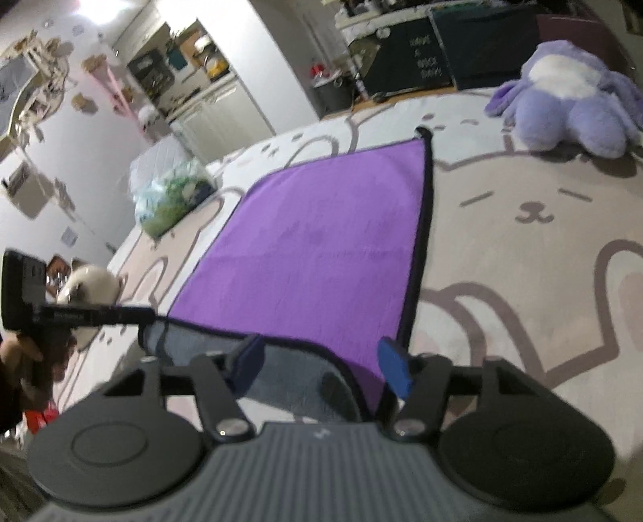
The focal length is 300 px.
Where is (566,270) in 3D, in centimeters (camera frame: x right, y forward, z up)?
(17.4, 15.9, 0.2)

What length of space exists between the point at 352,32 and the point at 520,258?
1991mm

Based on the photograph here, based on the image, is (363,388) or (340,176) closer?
(363,388)

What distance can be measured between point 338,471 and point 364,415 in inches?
4.76

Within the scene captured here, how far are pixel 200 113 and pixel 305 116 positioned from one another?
1009 mm

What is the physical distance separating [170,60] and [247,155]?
290.7cm

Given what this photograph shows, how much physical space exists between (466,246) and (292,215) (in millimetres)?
203

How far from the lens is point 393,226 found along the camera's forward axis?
26.0cm

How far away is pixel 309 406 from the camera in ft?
0.591

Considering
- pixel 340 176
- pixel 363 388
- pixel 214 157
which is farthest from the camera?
pixel 214 157

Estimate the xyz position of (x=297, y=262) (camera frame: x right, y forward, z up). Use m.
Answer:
(-0.023, 0.289, 0.010)

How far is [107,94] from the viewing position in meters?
0.793

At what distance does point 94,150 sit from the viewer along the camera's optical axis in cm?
80.9

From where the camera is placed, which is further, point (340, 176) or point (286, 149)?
point (286, 149)

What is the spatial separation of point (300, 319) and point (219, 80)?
2.429 meters

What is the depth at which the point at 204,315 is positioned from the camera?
30.4 centimetres

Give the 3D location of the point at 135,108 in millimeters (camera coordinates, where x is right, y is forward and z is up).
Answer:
(-759, 911, 673)

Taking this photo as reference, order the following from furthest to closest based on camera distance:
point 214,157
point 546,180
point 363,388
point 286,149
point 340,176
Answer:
point 214,157, point 286,149, point 340,176, point 546,180, point 363,388

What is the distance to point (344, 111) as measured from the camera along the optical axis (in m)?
1.933

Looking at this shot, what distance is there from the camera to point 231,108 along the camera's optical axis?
2.132m

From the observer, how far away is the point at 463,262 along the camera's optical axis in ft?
0.682

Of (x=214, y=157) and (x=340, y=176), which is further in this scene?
(x=214, y=157)

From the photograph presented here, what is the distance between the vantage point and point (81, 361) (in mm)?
409
